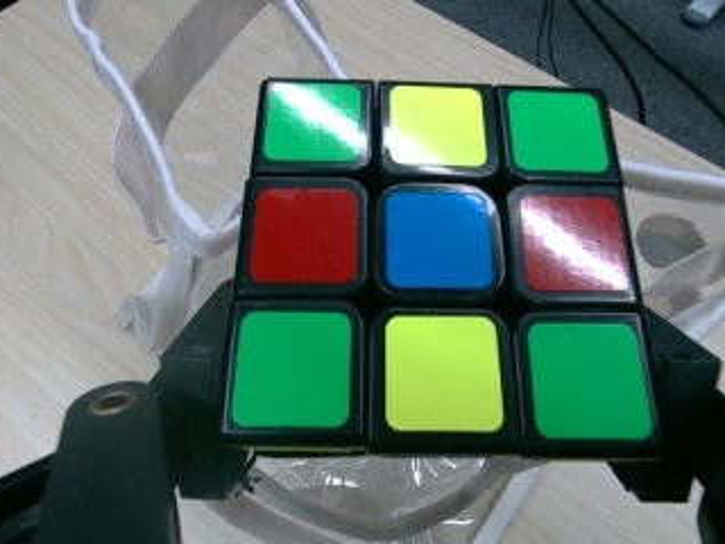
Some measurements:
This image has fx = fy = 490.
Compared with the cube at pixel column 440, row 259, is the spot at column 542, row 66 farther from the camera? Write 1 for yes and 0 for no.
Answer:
1
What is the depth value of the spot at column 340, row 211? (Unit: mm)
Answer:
~63 millimetres
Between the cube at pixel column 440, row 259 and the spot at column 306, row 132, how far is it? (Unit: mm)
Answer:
~25 millimetres
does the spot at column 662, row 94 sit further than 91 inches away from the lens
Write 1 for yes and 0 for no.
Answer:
0
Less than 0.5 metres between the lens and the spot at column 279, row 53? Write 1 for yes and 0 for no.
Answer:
1
